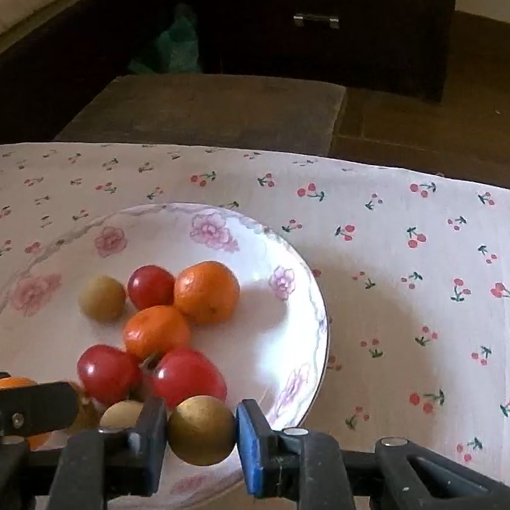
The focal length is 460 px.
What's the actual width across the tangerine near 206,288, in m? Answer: 0.03 metres
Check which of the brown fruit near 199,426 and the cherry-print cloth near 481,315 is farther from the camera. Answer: The cherry-print cloth
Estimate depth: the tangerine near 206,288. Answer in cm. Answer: 23 centimetres
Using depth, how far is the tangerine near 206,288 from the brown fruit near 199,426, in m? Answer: 0.11 metres
